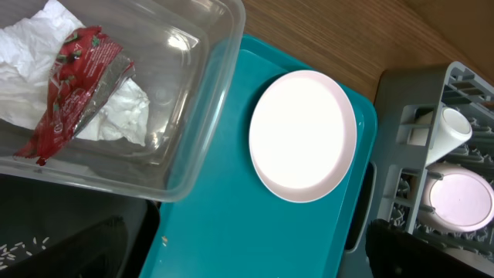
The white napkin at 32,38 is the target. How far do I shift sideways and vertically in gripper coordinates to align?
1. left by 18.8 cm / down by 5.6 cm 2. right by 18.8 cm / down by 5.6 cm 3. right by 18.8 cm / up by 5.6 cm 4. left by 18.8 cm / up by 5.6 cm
4
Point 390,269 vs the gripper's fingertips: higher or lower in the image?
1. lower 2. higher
1
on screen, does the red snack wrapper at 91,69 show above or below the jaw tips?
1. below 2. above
2
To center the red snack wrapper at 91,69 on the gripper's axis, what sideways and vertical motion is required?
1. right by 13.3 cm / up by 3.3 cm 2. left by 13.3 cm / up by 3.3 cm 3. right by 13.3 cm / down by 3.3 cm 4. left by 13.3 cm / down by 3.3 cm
2
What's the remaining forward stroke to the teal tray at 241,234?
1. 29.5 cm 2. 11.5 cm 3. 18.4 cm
3
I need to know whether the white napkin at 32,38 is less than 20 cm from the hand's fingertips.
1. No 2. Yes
1
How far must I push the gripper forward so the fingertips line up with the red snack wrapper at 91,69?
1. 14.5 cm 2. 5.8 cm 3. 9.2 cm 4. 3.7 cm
1
